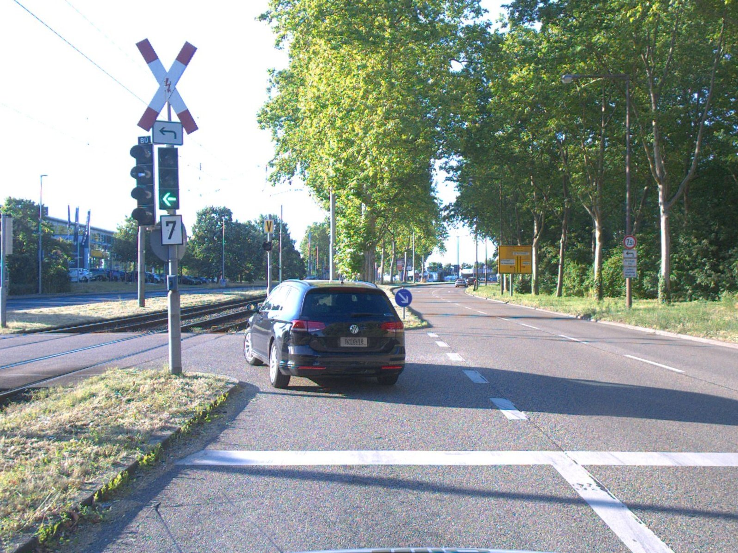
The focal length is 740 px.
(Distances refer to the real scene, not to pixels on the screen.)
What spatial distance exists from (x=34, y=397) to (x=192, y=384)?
2025 mm

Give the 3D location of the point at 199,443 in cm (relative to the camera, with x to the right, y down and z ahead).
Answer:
(-157, 147, 696)

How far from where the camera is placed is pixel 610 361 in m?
14.6

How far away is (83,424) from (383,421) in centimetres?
301

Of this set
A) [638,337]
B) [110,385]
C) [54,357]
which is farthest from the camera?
[638,337]

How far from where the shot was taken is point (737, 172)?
46795 mm

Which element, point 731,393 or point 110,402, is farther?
point 731,393

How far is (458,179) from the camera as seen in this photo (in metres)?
76.7

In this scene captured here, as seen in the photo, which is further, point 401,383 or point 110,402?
point 401,383

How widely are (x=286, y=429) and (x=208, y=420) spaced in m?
0.85

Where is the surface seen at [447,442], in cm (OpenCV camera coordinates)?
(75, 152, 714)

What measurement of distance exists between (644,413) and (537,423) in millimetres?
1612

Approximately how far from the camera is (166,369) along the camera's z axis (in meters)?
12.3

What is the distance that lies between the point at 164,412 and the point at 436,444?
2.83 meters

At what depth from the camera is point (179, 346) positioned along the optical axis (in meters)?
16.7

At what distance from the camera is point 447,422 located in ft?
26.1

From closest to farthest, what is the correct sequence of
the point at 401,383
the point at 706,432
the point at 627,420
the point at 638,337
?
the point at 706,432
the point at 627,420
the point at 401,383
the point at 638,337

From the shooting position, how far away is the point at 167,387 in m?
9.47

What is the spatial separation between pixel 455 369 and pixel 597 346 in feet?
22.3

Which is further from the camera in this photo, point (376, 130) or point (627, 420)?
point (376, 130)

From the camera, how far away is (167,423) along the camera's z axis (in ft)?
23.8

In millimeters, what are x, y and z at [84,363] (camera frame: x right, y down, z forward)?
(-5032, 1463, 13356)

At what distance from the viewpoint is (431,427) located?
7701 millimetres
